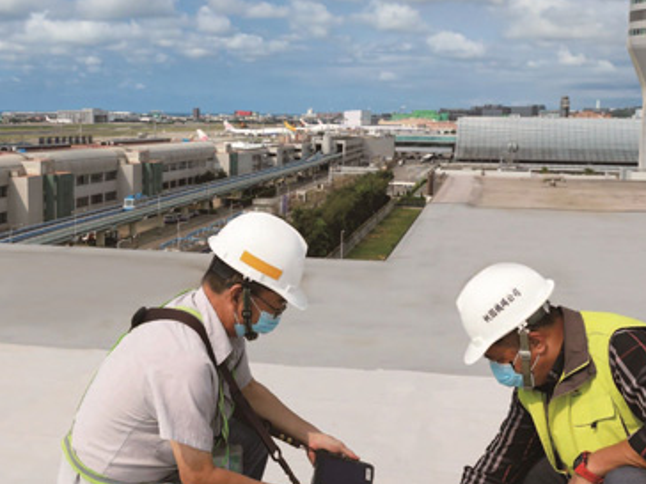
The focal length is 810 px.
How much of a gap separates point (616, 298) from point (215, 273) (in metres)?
6.52

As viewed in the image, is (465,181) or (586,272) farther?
(465,181)

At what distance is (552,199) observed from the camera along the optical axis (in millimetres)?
22931

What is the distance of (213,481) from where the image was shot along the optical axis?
8.13ft

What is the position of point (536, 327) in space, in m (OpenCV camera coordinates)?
(0.63, 0.25, 2.49)

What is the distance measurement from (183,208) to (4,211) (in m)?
19.5

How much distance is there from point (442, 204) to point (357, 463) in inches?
579

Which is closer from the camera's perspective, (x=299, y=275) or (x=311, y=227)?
(x=299, y=275)

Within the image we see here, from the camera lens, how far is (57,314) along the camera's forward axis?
6870 millimetres

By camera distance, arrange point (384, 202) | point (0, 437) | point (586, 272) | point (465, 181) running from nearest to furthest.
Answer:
point (0, 437) < point (586, 272) < point (465, 181) < point (384, 202)

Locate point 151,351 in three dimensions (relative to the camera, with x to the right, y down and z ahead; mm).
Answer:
(-522, 334, 2414)

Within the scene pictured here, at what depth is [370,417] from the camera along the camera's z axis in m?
4.83

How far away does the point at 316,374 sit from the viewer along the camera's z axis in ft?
18.3

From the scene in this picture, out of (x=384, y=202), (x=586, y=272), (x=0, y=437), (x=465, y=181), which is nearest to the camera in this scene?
(x=0, y=437)

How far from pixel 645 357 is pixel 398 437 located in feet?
7.80

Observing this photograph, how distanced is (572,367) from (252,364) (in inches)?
139

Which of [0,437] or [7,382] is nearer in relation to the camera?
[0,437]

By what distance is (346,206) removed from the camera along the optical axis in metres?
49.0

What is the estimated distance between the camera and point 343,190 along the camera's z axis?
185 feet

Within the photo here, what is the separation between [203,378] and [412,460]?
215 cm

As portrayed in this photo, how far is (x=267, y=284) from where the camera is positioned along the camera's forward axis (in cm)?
256

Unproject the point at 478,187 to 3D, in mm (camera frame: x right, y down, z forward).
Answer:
(5257, -1899, 28461)

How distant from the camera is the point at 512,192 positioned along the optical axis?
85.5 feet
